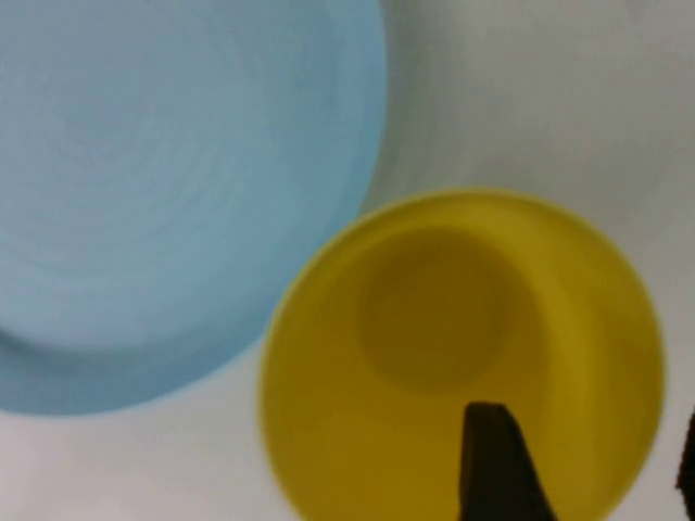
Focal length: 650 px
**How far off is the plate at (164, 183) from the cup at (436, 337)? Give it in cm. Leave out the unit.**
10.8

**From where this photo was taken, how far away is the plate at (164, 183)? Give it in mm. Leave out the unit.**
229

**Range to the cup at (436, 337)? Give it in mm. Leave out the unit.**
225

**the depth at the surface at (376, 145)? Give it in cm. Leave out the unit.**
21.9

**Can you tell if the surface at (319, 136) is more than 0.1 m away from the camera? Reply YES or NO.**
YES

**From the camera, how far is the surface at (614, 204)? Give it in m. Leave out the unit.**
0.220

